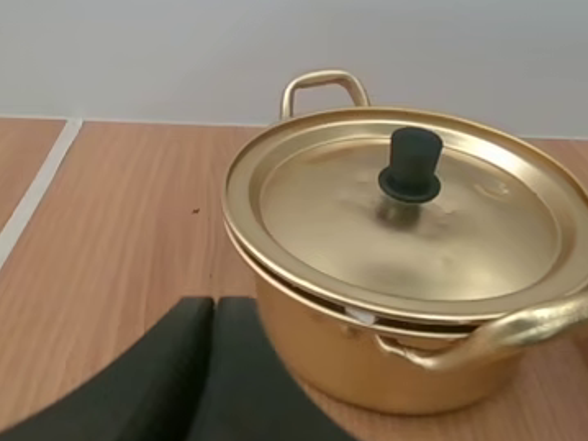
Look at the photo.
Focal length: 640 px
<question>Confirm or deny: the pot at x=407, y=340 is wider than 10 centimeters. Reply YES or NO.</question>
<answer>YES</answer>
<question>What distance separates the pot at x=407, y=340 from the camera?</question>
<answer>22.5 centimeters</answer>
